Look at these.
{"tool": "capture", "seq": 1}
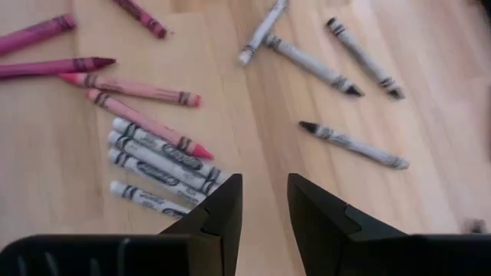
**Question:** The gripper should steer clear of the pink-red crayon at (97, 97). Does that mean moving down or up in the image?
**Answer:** down

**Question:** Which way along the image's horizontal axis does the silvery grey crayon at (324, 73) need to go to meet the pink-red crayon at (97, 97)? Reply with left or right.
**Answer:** left

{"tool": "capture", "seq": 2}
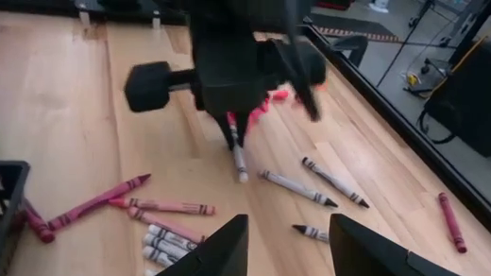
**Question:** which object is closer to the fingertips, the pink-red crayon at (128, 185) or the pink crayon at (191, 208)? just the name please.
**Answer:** the pink crayon

